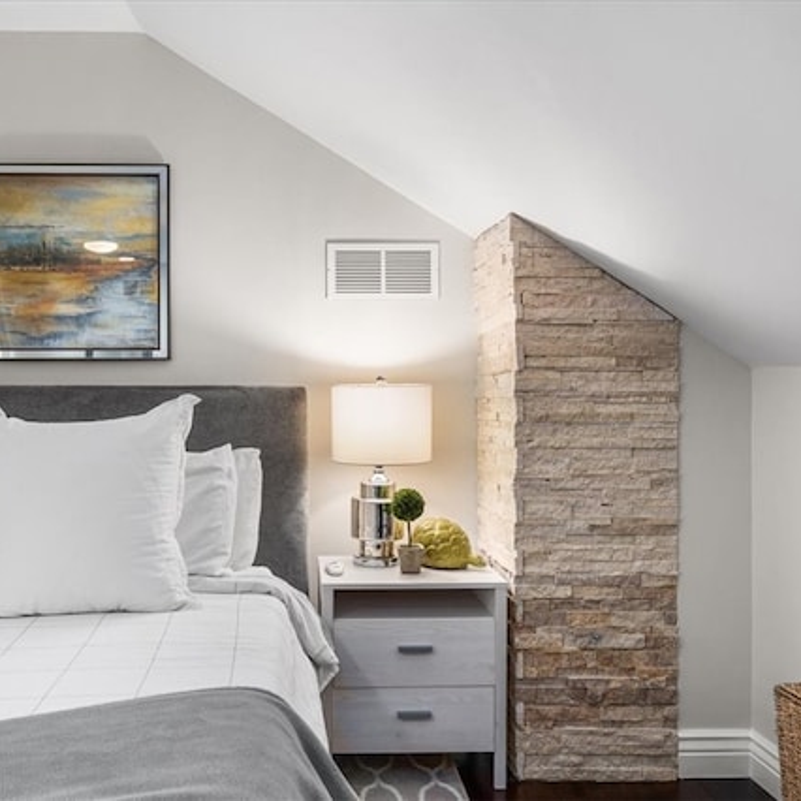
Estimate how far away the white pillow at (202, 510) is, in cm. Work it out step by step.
Edge pixels: (213, 448), (202, 575)
Physical span ≈ 38.4 cm
Apparent span = √((213 - 202)² + (575 - 448)²) = 127 px
Focal length ≈ 880 px
Depth = focal length · physical span / apparent span = 880 · 38.4 / 127 = 266.1 cm
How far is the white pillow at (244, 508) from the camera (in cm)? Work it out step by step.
Edge pixels: (248, 447), (244, 569)
Physical span ≈ 39.5 cm
Apparent span = √((248 - 244)² + (569 - 447)²) = 122 px
Depth = focal length · physical span / apparent span = 880 · 39.5 / 122 = 284.9 cm
